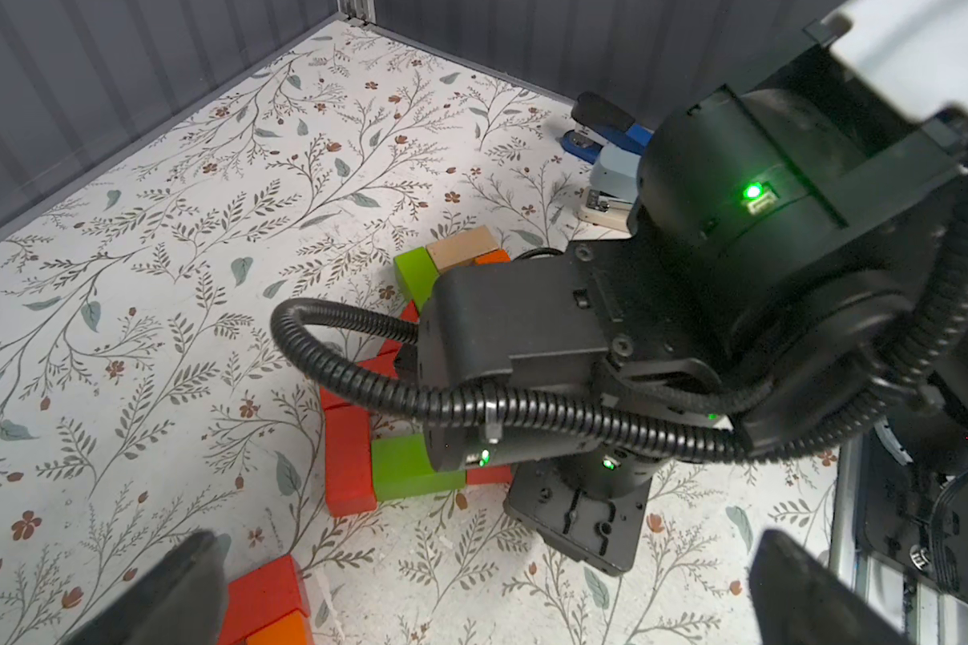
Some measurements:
Question: how should the end effector move to reach the red block at (268, 594), relative to itself
Report lengths in inches. Write numbers in words.
Answer: Left: five inches / down: eight inches / forward: five inches.

Question: Which way should I jog the tool to line it up with the green brick at (401, 466), left or right?
Answer: Left.

Question: Looking down the gripper's axis, how far ahead of the tips is the green brick at (401, 466)? Report lengths in inches. Write numbers in words.
Answer: Eight inches.

